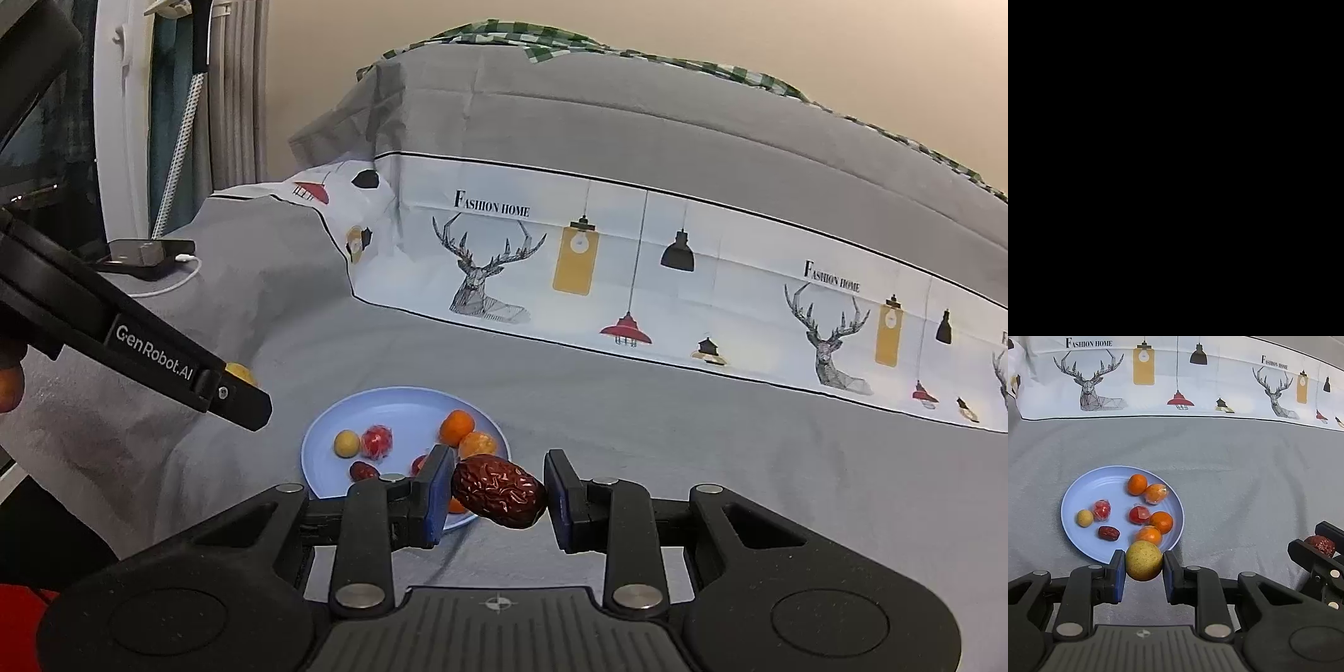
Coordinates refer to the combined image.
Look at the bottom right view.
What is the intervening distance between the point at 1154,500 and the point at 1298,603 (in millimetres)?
356

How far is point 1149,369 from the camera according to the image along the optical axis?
628 mm

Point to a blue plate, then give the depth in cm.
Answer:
(1085, 492), 40.7 cm

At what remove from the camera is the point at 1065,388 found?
56.6 centimetres

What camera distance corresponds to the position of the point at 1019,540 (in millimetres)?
329

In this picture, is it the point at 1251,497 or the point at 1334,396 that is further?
the point at 1334,396

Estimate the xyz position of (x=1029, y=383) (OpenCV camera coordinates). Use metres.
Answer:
(-0.375, -0.316, 0.520)

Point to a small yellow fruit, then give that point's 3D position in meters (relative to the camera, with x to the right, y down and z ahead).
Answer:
(1084, 518), at (-0.139, 0.023, 0.366)

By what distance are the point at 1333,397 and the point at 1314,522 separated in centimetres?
73.3

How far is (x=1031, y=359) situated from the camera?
497mm

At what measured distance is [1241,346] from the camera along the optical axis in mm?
664

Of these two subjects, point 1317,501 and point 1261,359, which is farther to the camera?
point 1261,359

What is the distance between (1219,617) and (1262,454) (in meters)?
0.596

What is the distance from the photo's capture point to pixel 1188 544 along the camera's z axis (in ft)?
1.320

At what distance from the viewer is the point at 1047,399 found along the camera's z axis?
0.539 metres

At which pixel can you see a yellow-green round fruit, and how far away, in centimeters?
(1144, 561), 12.7 centimeters

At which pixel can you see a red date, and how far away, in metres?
[1109, 533], 0.363 metres

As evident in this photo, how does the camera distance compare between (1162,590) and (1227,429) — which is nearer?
(1162,590)

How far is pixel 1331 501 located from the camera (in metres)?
0.553

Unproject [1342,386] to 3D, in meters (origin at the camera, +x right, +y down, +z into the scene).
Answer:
(0.764, -0.506, 0.854)

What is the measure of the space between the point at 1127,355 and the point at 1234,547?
55.6cm
